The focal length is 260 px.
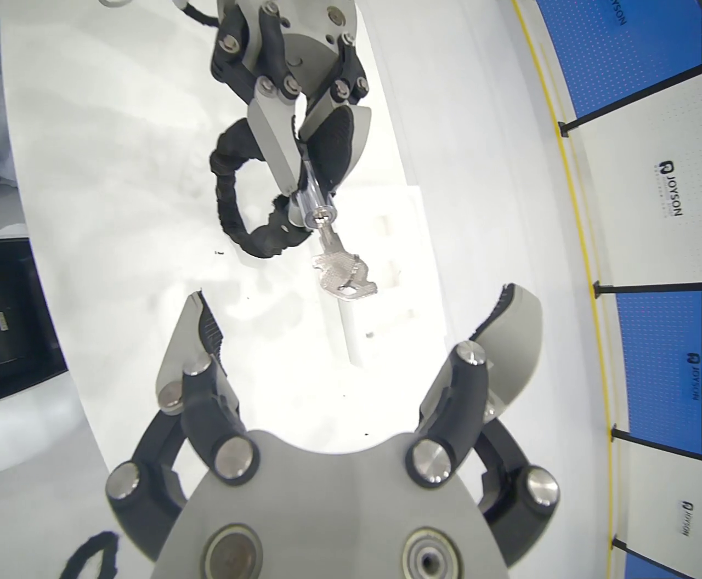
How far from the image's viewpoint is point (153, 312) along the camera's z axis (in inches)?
13.67

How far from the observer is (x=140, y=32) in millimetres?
349

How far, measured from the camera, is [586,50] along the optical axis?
1856 mm

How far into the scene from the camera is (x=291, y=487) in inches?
2.14

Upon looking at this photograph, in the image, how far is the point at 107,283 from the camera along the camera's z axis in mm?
326

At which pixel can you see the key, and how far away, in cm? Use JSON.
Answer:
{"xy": [341, 269], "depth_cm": 12.9}

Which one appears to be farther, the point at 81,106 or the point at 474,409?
the point at 81,106

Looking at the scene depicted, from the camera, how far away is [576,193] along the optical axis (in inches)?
82.27

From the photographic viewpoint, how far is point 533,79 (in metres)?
2.012

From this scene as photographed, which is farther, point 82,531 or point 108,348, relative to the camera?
point 82,531

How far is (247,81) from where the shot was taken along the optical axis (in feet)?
0.419

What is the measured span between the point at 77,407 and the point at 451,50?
251.8 centimetres

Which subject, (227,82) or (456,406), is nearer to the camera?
(456,406)

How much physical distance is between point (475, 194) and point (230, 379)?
1.655 metres

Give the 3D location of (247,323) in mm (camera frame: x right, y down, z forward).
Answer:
(-145, 68, 399)

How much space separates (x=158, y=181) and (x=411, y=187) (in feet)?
1.369

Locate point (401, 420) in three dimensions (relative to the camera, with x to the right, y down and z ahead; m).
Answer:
(0.118, 0.282, 0.512)

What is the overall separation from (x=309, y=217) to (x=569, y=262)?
2639 millimetres
